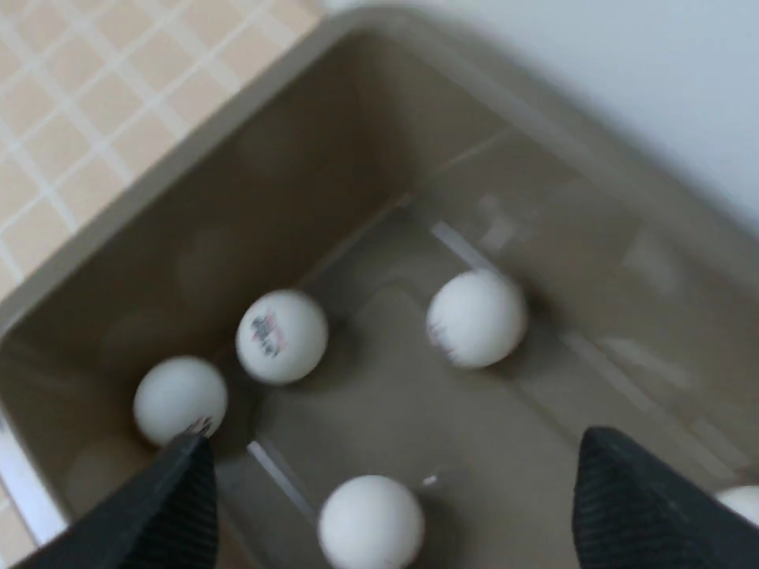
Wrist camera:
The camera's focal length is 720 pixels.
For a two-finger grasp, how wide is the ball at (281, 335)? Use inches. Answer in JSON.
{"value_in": 1.8}
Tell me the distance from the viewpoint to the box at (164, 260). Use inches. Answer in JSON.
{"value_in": 12.3}
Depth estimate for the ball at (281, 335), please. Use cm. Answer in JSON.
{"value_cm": 32.3}
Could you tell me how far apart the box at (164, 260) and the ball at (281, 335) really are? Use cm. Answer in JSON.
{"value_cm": 6.1}
